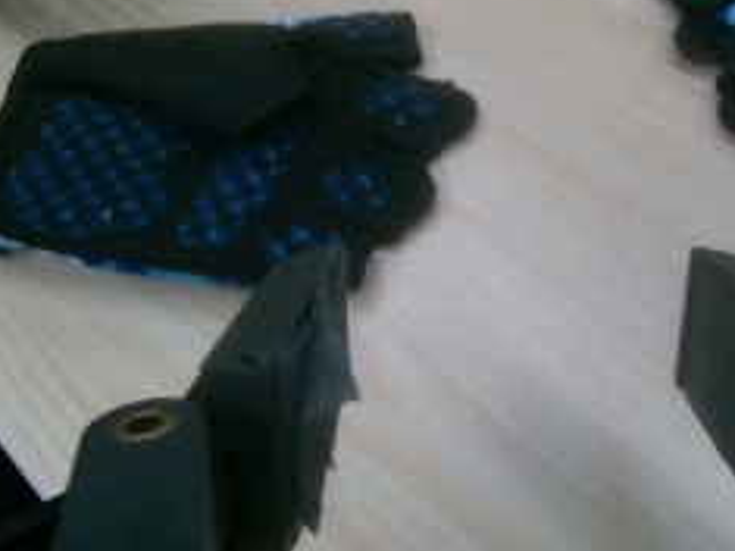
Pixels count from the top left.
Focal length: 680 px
Give the depth of the spot at pixel (536,327) relative to the camera. (in centimeters) Round it. 15 cm
Let me know the depth of the spot at pixel (686,524). (in centimeters) Round it. 12 cm
What's the distance to the spot at pixel (467,186) from the camera position (centimeters)? Round it. 17 cm
What distance separates the spot at pixel (317,111) from the camera (centimeters)? Round it. 18 cm
Find the depth of the spot at pixel (514,433). (in centimeters) Round it. 14 cm
How far is the spot at pixel (699,511) from me, looking through this camera (centimeters)? Round it. 12 cm
Depth of the spot at pixel (598,424) from the viewer (centimeters)? Round it. 13 cm
